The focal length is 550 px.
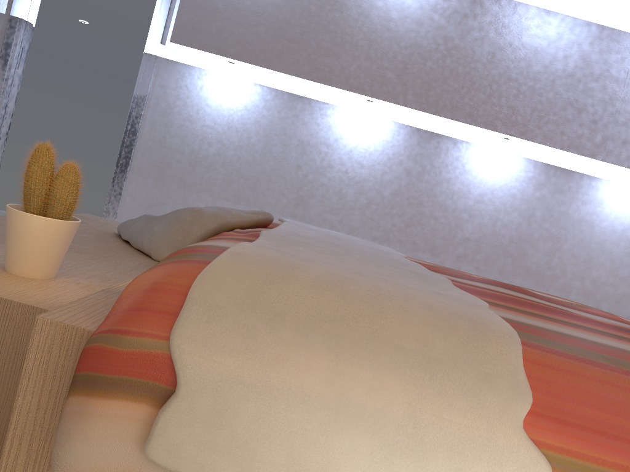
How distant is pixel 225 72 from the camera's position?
372 centimetres

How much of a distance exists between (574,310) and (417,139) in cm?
214

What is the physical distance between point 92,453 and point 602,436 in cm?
66

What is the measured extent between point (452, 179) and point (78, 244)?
2735 mm

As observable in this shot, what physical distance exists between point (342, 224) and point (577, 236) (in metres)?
1.63

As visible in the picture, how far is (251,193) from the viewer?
12.3 ft

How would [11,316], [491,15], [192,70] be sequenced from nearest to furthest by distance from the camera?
[11,316], [491,15], [192,70]

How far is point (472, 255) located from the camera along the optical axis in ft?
12.4

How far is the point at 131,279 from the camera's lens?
1.10 metres

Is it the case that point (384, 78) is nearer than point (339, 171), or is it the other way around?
point (384, 78)

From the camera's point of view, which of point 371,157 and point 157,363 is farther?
point 371,157

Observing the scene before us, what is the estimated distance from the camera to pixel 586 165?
376 centimetres

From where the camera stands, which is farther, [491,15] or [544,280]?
[544,280]

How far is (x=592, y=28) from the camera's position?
349 centimetres

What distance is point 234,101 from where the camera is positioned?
147 inches

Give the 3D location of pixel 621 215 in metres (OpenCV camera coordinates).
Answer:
(2.12, -0.14, 3.78)

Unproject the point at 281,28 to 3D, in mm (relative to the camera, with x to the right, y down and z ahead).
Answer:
(-214, -1326, 3484)

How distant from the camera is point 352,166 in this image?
148 inches

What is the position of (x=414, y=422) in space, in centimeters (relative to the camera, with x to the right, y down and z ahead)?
(13, 23, 69)

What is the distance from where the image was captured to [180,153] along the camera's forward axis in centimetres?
375

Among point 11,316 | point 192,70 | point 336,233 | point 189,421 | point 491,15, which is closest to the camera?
point 189,421

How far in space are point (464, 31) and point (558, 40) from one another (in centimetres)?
60

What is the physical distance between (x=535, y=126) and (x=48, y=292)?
3248 mm
